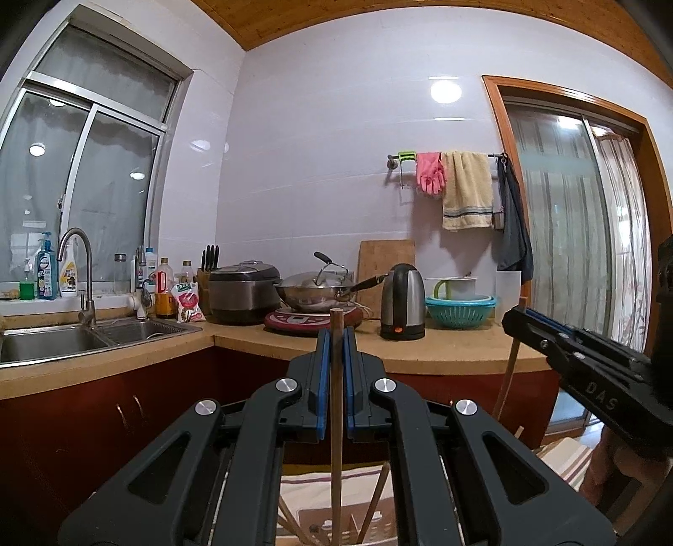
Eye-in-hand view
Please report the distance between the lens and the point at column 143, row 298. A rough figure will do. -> 911 mm
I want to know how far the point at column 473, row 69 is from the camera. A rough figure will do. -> 1010 mm
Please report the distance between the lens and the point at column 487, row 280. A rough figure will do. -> 1028 mm
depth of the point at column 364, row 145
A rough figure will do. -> 1223 mm
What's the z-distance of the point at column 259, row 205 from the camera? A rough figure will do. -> 1433 mm
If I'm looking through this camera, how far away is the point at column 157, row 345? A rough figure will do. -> 605 mm
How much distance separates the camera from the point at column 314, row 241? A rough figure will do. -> 1310 mm
